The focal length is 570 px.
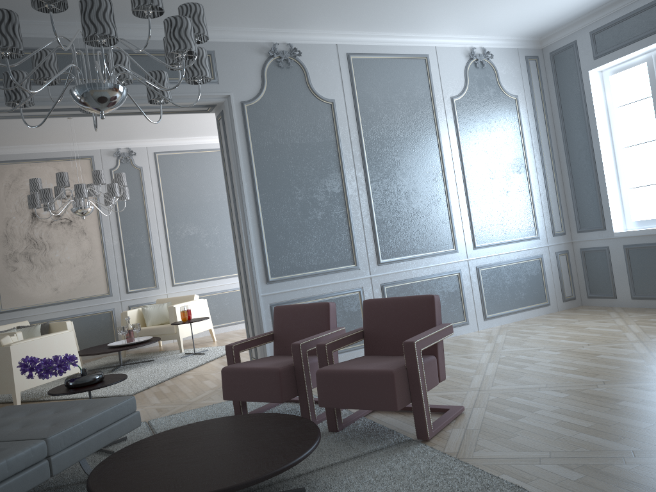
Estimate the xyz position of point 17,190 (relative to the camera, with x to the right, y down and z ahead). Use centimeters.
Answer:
(-382, -56, 700)

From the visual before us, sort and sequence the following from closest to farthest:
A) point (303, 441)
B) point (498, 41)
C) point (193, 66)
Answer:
1. point (303, 441)
2. point (193, 66)
3. point (498, 41)

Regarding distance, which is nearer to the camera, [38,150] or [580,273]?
[580,273]

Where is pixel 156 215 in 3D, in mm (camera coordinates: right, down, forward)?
(-2312, -277, 7662)

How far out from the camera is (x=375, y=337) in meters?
3.13

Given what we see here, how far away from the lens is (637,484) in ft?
6.32

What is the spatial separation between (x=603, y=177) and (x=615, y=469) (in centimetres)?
391

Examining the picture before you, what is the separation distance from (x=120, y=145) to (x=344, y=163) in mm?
4029

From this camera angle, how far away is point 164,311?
7.01m

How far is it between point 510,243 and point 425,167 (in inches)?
45.5

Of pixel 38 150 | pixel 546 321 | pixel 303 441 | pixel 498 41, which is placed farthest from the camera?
pixel 38 150

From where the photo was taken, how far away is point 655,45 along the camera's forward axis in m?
4.83

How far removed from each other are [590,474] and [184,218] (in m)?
6.55

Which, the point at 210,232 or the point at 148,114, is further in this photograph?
the point at 210,232

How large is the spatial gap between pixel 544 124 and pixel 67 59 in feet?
14.4

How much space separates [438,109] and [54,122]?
414cm

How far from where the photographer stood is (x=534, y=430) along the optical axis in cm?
255

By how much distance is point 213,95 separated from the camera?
4356 millimetres

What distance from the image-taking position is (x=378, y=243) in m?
4.84

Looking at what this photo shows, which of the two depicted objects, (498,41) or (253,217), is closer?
(253,217)

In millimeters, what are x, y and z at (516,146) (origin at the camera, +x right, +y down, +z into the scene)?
(1856, -882, 5587)

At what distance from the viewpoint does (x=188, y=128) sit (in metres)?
7.34

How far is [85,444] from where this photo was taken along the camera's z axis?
240 cm
